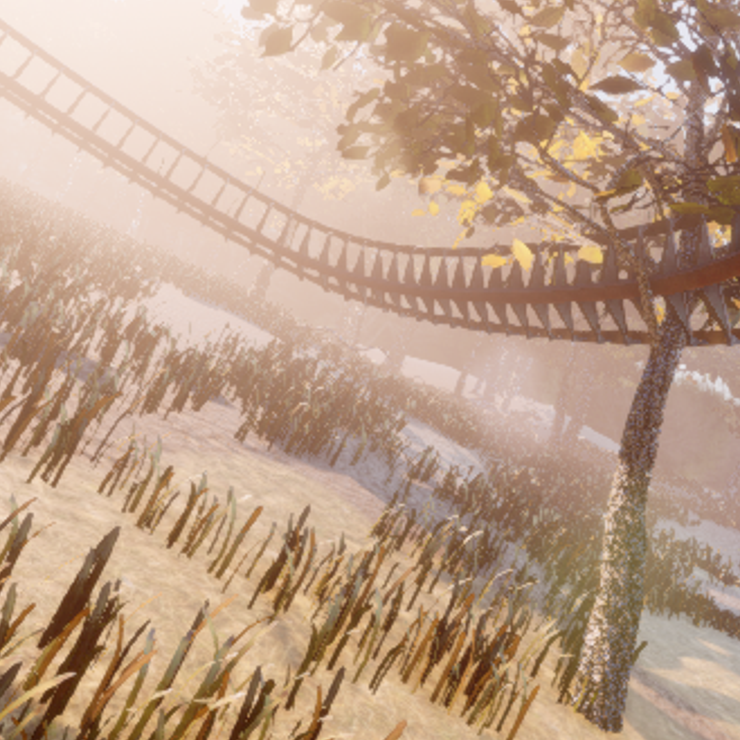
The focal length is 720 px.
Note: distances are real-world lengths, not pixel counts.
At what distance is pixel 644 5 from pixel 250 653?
8634mm

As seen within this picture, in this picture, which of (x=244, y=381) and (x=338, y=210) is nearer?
(x=244, y=381)

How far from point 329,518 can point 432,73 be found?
8.62m

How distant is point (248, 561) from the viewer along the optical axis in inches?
437

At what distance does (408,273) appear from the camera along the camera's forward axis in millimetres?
21855

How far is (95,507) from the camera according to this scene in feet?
33.6

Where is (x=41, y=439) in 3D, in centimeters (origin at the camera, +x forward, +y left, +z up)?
(1082, 452, -84)

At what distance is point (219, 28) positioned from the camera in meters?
75.5

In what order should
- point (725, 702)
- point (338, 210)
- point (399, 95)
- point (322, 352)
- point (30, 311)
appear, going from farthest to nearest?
point (338, 210) → point (322, 352) → point (725, 702) → point (30, 311) → point (399, 95)

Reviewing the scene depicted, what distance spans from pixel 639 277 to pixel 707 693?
10.2m

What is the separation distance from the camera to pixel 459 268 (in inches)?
768

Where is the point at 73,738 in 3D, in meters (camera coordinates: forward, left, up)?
(6.38, 2.26, -2.78)

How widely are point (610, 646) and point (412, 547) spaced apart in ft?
13.0

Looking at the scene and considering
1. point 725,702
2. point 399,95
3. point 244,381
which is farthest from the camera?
point 244,381

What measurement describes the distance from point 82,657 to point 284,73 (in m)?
38.6

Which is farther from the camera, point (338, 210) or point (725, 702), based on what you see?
point (338, 210)

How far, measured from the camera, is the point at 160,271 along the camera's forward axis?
123 feet

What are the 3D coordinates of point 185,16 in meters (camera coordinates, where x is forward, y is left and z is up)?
(75.25, 19.85, 38.73)

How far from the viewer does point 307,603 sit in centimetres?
1077

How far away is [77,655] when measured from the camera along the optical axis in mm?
6048

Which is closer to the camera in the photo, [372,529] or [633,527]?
[633,527]

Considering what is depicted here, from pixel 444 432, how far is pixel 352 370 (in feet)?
22.3

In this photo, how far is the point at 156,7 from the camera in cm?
7353
